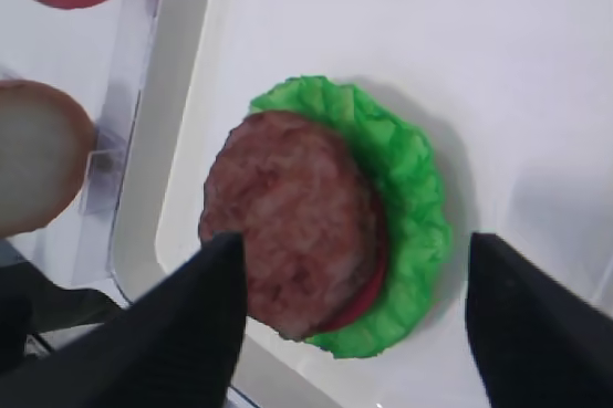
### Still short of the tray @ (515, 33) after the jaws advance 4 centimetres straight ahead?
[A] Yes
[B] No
[A]

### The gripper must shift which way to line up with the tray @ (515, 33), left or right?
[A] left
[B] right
[B]

